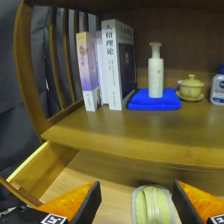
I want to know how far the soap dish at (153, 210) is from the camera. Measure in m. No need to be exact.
The depth is 0.17 m.
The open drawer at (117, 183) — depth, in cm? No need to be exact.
Somewhere near 28 cm.
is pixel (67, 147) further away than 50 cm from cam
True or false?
false
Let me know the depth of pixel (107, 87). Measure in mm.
Its depth is about 369 mm.
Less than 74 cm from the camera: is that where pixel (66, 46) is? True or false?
true
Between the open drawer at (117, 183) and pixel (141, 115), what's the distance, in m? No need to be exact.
I get 0.18 m.
